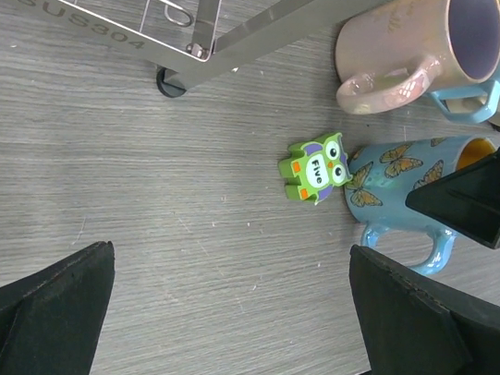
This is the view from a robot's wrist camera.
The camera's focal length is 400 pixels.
<question>Which vertical edge of the picture, left or right, is furthest from the blue butterfly mug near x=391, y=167?</question>
<answer>left</answer>
<question>Turning the photo upside down by spinning it 180 degrees, on which side would the blue butterfly mug appear, left or right?</question>
<answer>left</answer>
<question>Suppose a grasp at the current spot misses the green owl block near x=314, y=172. Seen from the camera, which side of the empty grasp is the green owl block near x=314, y=172 on, left or right?</question>
<answer>right</answer>
